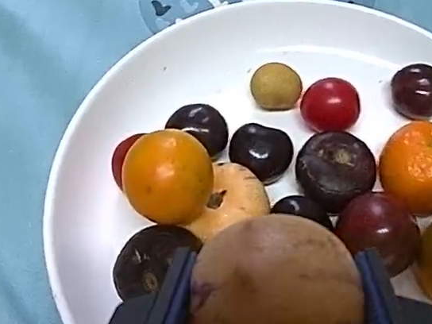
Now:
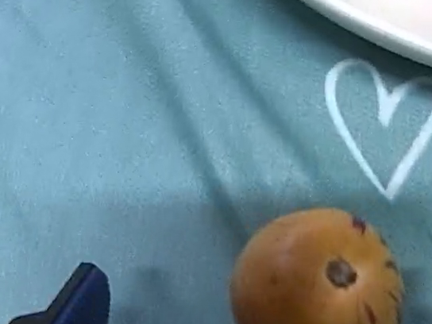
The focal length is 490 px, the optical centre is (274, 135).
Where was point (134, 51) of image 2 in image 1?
out of view
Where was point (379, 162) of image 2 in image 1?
out of view
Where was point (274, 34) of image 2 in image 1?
out of view
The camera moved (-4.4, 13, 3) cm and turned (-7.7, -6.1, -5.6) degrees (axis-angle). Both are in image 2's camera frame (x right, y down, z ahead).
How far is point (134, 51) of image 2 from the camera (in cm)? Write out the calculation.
Match in image 1: out of view, so can't triangulate
Estimated depth ≈ 16.7 cm
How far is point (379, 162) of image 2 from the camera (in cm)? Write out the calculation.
Match in image 1: out of view, so can't triangulate
Estimated depth ≈ 15.6 cm
